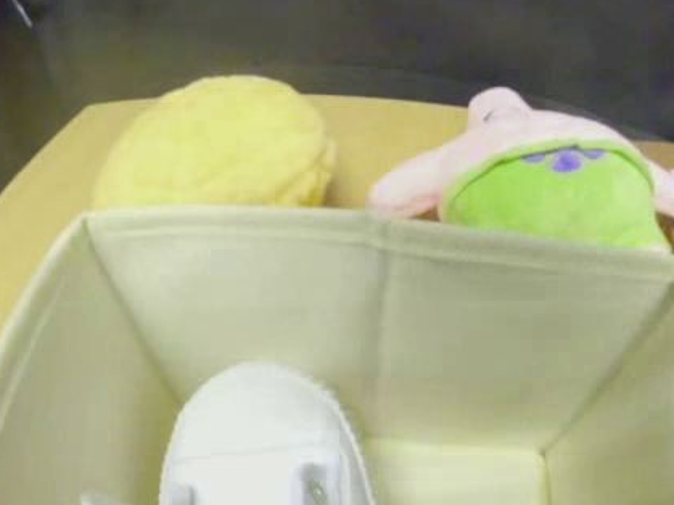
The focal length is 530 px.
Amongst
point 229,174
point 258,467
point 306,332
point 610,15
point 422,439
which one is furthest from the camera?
point 610,15

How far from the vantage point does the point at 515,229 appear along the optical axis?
284 millimetres

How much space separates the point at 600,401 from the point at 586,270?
0.09 metres

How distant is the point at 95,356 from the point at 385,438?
15.6cm

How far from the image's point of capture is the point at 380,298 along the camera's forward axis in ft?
0.55

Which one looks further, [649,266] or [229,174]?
[229,174]

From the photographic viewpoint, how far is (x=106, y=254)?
0.16 metres

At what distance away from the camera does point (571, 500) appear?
0.20 m

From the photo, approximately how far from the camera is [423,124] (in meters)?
0.51

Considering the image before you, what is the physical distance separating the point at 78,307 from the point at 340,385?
11.3cm

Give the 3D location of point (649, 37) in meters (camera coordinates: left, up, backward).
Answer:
(-0.362, 0.344, -0.528)

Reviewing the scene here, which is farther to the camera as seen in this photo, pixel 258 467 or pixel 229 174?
pixel 229 174

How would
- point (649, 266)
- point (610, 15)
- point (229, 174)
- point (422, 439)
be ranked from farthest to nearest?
point (610, 15) > point (229, 174) > point (422, 439) > point (649, 266)

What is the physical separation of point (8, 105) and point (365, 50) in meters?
0.51

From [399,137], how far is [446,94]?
0.772ft

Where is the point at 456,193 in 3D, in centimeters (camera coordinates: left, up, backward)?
(-7.1, 4.3, -31.8)

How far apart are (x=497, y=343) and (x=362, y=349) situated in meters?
0.05

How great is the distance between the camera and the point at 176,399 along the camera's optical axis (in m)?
0.22

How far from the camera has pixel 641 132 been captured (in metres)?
0.63

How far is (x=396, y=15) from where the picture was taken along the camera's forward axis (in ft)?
1.97

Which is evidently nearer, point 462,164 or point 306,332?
point 306,332

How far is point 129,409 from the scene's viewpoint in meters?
0.18

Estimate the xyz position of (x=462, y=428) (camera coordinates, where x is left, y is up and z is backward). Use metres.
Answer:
(-0.059, -0.094, -0.231)
